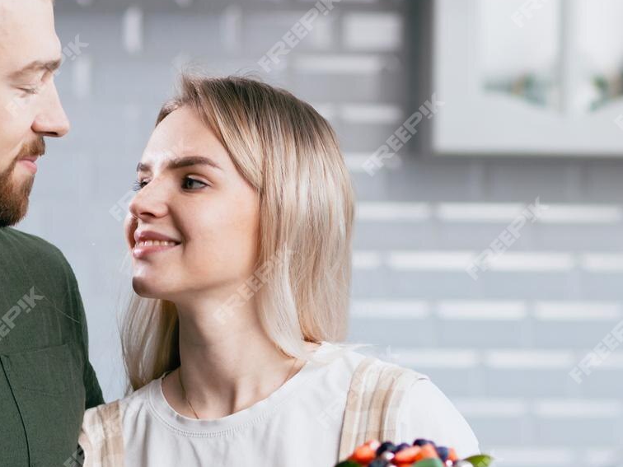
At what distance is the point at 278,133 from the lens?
2.06 metres

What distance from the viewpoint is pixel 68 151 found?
3.76 meters

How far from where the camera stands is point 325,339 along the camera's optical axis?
214 cm

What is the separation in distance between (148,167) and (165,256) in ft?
0.41

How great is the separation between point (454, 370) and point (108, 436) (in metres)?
1.87

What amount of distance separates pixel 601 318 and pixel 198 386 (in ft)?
6.48

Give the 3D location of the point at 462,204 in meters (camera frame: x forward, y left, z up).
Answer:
(3.86, -0.34, 0.06)

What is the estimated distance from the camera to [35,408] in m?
2.03

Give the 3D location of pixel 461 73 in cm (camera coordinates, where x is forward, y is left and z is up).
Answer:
(354, -31, 33)

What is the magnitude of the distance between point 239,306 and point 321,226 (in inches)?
5.5

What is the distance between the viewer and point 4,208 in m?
2.00

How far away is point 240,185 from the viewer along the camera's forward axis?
203 cm

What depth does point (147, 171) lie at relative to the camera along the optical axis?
2.06 meters

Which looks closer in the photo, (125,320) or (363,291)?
(125,320)

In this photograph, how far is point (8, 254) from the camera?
7.25 feet

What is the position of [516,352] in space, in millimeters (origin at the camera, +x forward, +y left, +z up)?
(3876, -462, -270)

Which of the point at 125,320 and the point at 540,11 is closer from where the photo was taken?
the point at 125,320

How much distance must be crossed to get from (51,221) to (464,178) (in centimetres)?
93

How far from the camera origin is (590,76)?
3.57 meters

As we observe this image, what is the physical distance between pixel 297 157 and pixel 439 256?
6.02 feet

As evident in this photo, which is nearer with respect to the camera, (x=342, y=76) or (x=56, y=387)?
(x=56, y=387)
